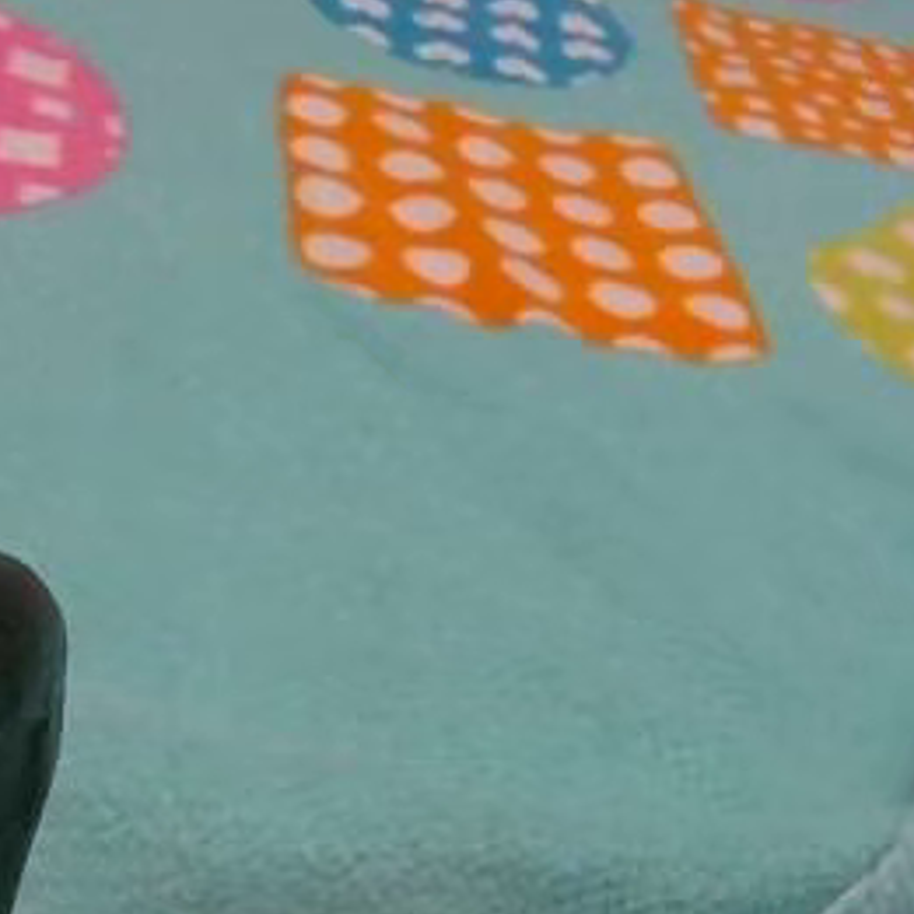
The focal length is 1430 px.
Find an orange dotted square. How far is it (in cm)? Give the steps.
Position in the image: (495, 222)
Edge pixels: (290, 181), (734, 263)
Size in the image = sqrt((734 - 290)^2 + (263 - 181)^2) = 452 px
Actual size: about 13.6 cm
Distance from the camera = focal length * actual size / size in the image = 1430 * 13.6 / 452 = 43.0 cm
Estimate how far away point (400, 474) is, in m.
0.317
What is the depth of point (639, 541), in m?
0.320
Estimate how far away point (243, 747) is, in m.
0.245
